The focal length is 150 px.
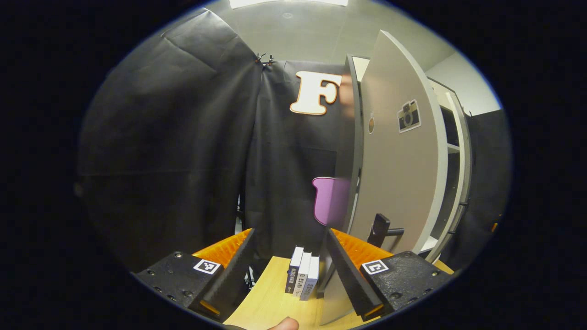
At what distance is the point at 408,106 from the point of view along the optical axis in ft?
0.42

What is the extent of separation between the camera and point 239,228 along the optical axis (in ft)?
2.16

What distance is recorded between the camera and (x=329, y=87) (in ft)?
2.07

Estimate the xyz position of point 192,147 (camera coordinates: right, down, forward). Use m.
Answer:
(-0.272, -0.059, 0.329)

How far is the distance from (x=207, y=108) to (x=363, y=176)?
18.67 inches

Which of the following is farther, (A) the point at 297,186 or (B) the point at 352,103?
(A) the point at 297,186

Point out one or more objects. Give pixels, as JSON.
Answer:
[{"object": "wooden table", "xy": [275, 302]}]

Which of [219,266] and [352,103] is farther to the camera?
[352,103]

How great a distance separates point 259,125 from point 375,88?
54.5 centimetres

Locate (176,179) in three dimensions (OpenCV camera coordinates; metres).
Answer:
(-0.294, 0.037, 0.284)

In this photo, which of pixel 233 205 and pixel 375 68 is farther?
pixel 233 205

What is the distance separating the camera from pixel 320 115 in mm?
647

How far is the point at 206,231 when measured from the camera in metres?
0.38

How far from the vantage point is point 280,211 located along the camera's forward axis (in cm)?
70.3

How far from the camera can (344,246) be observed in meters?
0.10

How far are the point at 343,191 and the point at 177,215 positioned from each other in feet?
1.52

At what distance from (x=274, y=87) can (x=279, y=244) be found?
0.98m

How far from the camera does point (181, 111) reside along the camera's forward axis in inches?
10.51
